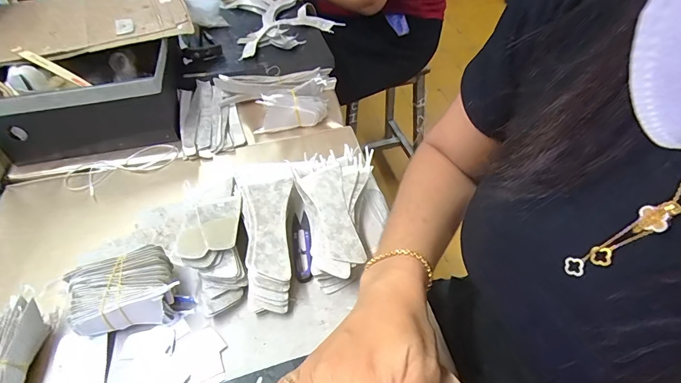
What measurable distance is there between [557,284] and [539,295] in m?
0.019

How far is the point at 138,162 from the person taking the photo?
582 millimetres

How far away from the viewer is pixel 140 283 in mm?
372

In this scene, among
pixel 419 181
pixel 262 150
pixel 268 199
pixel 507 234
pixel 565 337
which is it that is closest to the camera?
pixel 565 337

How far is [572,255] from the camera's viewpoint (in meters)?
0.198

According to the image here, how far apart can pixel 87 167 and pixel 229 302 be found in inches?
13.60

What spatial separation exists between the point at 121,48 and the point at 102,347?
46.6 centimetres

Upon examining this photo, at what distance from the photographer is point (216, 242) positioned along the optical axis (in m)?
0.408

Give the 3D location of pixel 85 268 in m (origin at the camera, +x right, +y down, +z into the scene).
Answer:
(-0.262, 0.079, 0.378)

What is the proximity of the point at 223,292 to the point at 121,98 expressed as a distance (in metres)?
0.331

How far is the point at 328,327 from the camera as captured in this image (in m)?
0.394

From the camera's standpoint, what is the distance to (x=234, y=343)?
38.3 centimetres

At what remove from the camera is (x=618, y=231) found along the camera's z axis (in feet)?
0.596

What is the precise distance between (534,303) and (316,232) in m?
0.263

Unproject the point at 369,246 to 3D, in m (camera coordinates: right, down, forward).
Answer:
(0.035, 0.067, 0.456)

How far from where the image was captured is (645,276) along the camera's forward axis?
0.172 metres

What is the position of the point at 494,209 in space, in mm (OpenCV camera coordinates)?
(97, 11, 238)

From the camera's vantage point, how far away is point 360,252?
1.367 feet

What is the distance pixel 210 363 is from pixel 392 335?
0.755 ft

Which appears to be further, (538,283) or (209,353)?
(209,353)

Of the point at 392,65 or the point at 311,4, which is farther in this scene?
the point at 392,65

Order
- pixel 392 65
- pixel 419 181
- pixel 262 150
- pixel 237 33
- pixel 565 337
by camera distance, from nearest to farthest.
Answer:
pixel 565 337
pixel 419 181
pixel 262 150
pixel 237 33
pixel 392 65

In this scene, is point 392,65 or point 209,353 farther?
point 392,65
